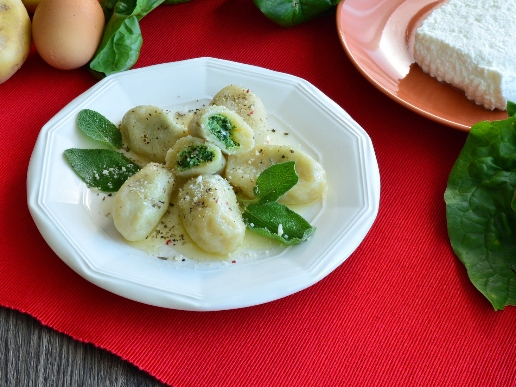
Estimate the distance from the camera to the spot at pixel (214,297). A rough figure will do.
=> 0.38 meters
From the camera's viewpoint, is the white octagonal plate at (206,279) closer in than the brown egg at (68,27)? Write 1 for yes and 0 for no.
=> 1
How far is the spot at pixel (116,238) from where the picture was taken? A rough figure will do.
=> 0.42 meters
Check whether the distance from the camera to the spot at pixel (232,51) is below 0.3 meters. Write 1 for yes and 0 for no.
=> 0
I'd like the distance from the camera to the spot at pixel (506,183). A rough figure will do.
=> 0.43 meters
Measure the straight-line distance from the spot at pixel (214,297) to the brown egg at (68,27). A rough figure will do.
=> 0.20 meters
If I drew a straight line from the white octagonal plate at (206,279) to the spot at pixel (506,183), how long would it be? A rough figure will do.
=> 0.18 meters
